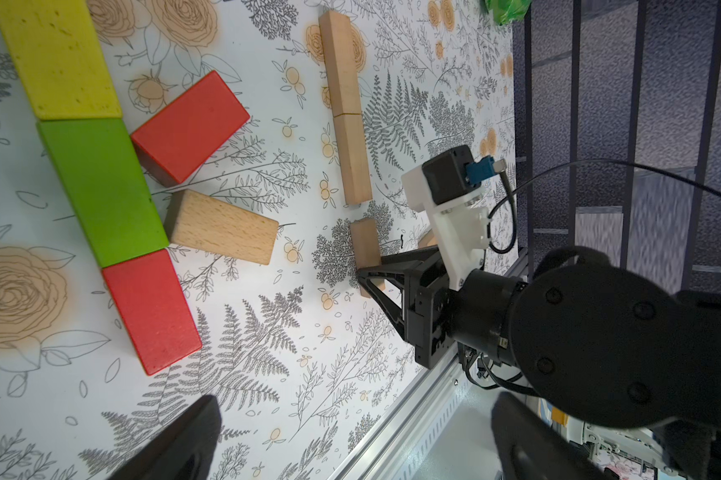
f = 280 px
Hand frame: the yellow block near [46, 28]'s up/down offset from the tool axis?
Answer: 11.1 centimetres up
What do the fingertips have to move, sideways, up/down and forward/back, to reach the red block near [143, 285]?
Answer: 10.5 centimetres to the left, 0.9 centimetres up and 5.6 centimetres forward
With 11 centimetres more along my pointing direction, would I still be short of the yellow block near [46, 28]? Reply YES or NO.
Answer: NO
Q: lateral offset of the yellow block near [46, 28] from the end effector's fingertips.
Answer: 12.3 centimetres to the left
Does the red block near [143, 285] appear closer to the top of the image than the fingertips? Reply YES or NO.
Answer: YES
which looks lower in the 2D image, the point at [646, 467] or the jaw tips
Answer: the point at [646, 467]
